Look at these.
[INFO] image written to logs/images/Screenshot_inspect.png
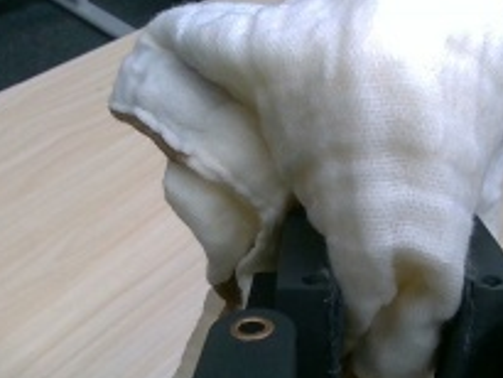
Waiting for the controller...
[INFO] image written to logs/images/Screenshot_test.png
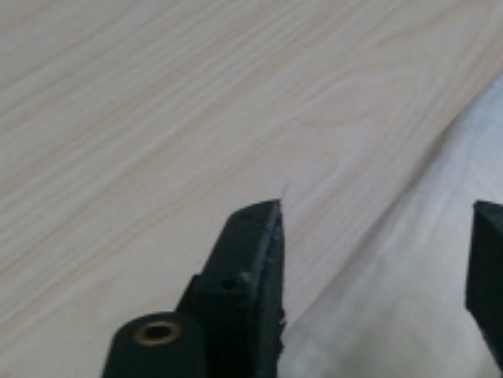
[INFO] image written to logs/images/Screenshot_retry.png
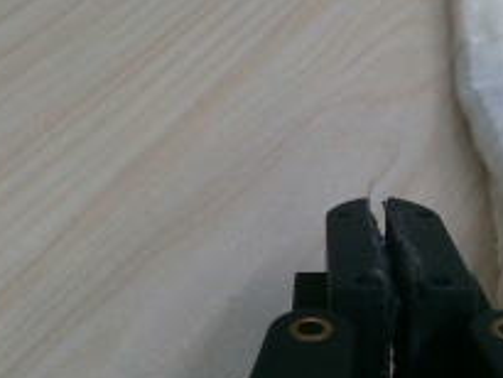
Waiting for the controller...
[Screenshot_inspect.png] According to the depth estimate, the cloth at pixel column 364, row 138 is 3 inches from the camera.
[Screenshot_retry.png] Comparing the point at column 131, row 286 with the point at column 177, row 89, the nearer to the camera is the point at column 131, row 286.
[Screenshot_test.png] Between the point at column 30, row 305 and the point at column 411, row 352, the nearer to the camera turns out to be the point at column 411, row 352.
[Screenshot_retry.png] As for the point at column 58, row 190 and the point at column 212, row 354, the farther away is the point at column 58, row 190.
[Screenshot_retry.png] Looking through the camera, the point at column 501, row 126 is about 6 inches away.
